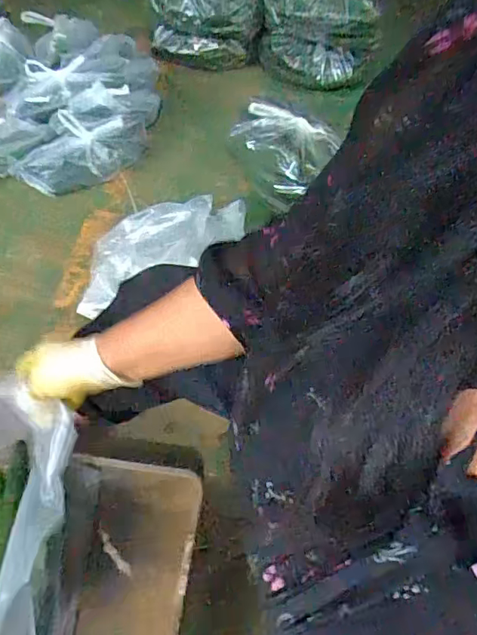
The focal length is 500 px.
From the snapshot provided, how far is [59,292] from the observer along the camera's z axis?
1085mm

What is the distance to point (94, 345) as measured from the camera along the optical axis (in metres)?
0.53

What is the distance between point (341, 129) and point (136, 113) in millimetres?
578

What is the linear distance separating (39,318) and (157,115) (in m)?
0.70

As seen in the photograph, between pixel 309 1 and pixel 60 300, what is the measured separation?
1148 millimetres

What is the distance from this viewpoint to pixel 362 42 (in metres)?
1.53

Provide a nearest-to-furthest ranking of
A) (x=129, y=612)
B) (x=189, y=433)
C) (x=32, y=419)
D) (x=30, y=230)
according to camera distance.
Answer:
(x=32, y=419) → (x=129, y=612) → (x=189, y=433) → (x=30, y=230)

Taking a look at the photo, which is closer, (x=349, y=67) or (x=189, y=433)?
(x=189, y=433)

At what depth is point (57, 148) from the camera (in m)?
1.21

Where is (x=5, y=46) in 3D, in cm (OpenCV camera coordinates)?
(-63.7, -74.5, 132.8)

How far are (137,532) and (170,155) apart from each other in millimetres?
1048

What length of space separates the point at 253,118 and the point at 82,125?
1.412 feet

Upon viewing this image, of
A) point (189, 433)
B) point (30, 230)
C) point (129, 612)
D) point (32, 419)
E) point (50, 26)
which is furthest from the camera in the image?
point (50, 26)

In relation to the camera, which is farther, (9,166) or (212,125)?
(212,125)

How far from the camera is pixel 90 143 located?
122.6 cm

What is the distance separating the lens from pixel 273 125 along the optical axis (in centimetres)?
117.2

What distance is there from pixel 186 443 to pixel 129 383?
0.40 m

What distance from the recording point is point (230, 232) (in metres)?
1.10

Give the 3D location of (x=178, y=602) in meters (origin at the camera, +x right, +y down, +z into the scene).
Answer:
(-0.077, 0.370, 0.684)

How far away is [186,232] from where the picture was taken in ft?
3.35

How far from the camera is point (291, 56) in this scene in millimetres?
1517

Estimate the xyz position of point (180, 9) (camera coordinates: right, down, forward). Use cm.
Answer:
(-18.3, -96.7, 148.8)

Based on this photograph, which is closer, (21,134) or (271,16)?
(21,134)
